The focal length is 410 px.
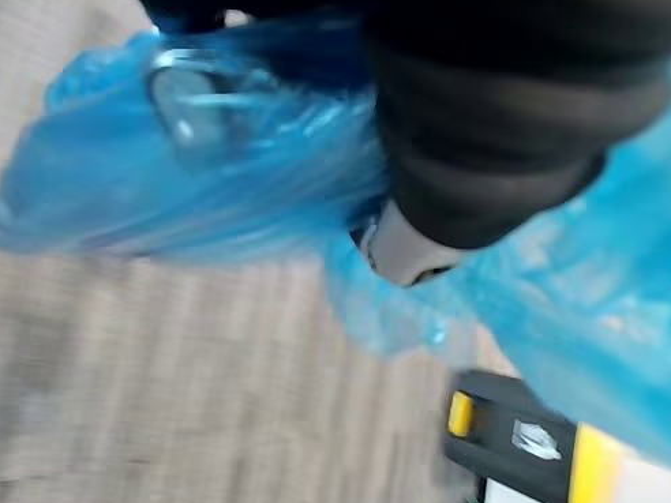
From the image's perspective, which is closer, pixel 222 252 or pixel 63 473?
pixel 222 252

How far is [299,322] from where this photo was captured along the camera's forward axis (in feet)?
2.940

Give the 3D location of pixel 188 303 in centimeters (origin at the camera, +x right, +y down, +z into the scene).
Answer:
(-25.0, 8.7, 71.2)

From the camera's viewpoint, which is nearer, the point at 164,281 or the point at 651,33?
the point at 651,33

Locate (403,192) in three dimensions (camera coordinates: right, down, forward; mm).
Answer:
(13, -11, 78)

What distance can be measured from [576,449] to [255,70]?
1210mm

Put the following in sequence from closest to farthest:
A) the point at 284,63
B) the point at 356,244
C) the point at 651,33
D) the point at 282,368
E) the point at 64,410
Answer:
the point at 651,33, the point at 284,63, the point at 356,244, the point at 64,410, the point at 282,368

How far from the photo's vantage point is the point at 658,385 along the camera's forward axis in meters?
0.091

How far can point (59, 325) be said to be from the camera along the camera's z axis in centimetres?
56.8

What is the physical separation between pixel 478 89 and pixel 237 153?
6.0cm

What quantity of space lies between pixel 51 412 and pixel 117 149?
617mm

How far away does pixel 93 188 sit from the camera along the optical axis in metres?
0.112

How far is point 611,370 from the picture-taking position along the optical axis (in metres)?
0.098

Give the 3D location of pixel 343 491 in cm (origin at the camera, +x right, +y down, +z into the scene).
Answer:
(1.9, 57.7, 102.0)

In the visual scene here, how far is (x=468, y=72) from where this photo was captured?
0.052 m

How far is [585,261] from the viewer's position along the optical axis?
0.323 ft

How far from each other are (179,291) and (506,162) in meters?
0.703

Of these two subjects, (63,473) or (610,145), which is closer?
(610,145)

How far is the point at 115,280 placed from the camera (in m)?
0.617

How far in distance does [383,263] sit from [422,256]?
0.59 inches

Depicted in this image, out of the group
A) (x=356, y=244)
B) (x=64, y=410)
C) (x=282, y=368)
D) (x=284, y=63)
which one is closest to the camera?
(x=284, y=63)

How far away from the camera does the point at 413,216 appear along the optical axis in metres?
0.081

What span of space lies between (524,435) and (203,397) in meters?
0.835
